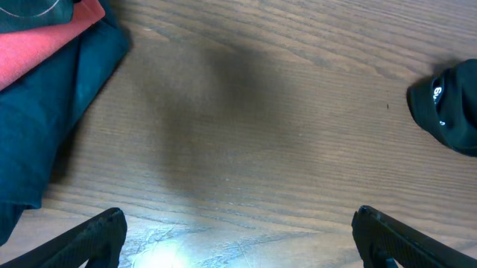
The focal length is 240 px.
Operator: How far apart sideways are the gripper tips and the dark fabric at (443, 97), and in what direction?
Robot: Right: 9.3 inches
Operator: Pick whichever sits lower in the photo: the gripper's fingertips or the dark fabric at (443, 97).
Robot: The gripper's fingertips
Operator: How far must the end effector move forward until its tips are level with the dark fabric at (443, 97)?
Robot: 7.8 inches
